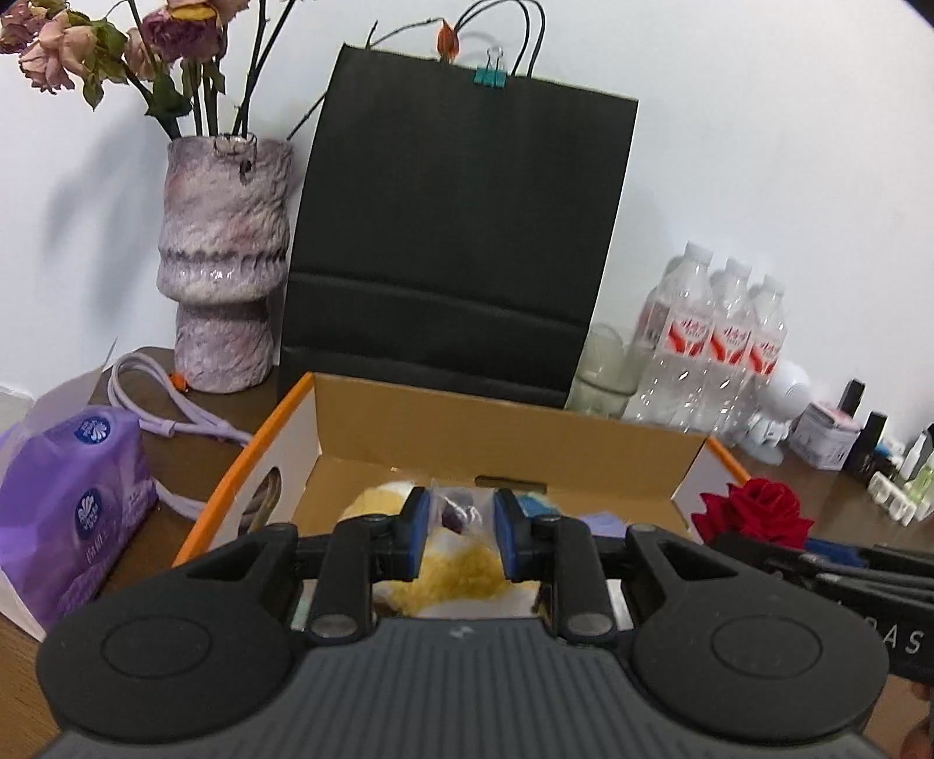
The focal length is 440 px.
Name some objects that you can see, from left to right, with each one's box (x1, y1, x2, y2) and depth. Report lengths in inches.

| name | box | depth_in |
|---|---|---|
| purple cable | [107, 353, 253, 520] | 12.6 |
| ceramic vase | [157, 136, 291, 393] | 12.1 |
| orange cardboard box | [176, 374, 748, 564] | 12.7 |
| black paper bag | [280, 46, 637, 406] | 13.0 |
| yellow plush toy | [341, 482, 537, 617] | 6.8 |
| teal binder clip | [474, 47, 507, 88] | 11.4 |
| clear plastic bottle | [621, 242, 707, 395] | 18.0 |
| clear plastic bottle | [624, 242, 714, 430] | 16.5 |
| clear plastic bottle | [691, 257, 755, 435] | 17.6 |
| clear plastic bottle | [747, 275, 786, 384] | 17.0 |

